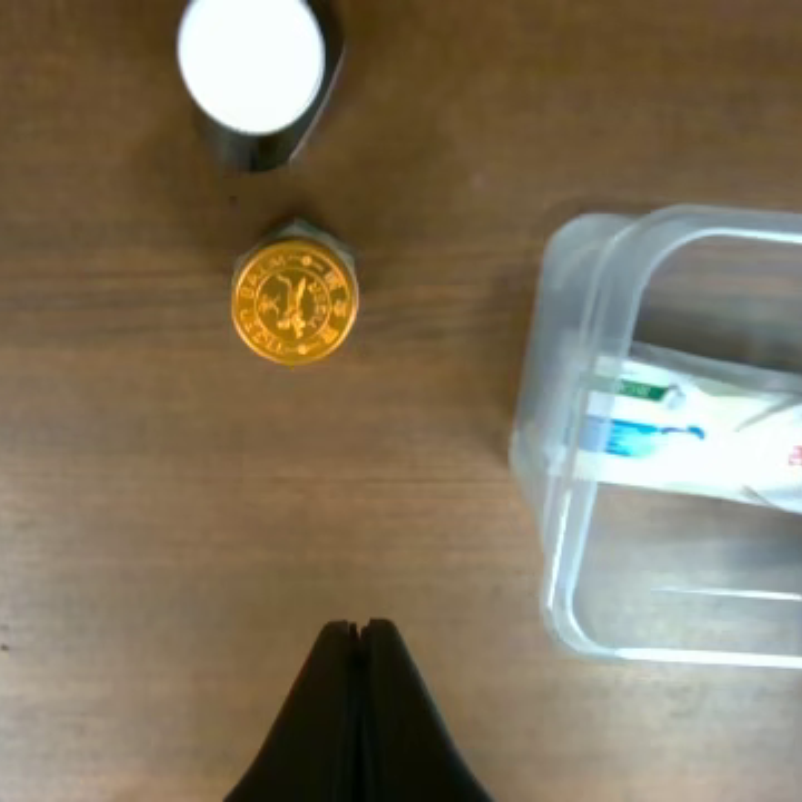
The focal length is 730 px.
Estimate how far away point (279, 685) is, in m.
0.335
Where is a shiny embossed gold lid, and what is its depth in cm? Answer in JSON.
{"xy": [292, 286], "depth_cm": 22.2}
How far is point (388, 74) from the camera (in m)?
0.250
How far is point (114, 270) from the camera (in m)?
0.268
